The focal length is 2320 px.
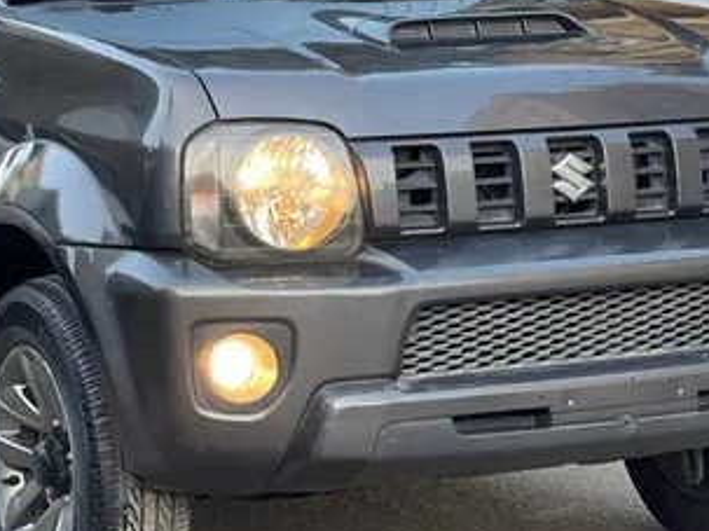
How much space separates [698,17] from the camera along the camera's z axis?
5.19 meters

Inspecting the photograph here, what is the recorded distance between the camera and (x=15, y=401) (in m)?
4.92

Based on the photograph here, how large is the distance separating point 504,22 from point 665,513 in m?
1.44

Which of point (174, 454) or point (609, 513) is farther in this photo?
point (609, 513)

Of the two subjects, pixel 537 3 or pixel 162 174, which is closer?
pixel 162 174

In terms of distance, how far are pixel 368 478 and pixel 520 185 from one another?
643mm

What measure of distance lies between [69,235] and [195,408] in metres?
0.47

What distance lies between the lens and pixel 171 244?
172 inches

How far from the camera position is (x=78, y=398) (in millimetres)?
4556

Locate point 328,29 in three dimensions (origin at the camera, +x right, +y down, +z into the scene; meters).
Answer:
(-0.05, -0.49, 4.83)

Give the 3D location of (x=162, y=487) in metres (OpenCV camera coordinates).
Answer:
(-0.37, 0.43, 4.50)

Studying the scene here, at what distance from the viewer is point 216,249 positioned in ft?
14.3

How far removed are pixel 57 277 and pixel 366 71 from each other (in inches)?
29.9

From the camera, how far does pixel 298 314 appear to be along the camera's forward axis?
431 centimetres

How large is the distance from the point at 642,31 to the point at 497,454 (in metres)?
1.08

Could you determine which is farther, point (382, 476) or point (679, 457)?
point (679, 457)

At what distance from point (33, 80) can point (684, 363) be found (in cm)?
147

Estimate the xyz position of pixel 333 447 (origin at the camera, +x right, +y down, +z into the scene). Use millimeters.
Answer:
(-40, 341, 4351)

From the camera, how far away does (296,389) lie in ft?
14.2

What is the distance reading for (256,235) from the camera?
439 cm

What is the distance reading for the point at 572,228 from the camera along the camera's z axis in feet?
15.1
